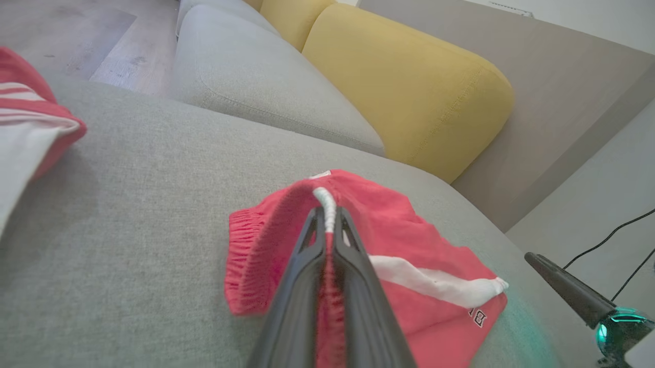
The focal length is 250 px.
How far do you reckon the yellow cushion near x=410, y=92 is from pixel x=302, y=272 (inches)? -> Around 33.2 in
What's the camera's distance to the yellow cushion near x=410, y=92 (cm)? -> Around 79.1 cm
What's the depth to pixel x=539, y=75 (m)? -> Around 0.769 m
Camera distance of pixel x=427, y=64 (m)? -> Around 0.762 m
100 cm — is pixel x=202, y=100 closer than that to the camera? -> Yes
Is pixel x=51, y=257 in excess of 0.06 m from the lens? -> Yes
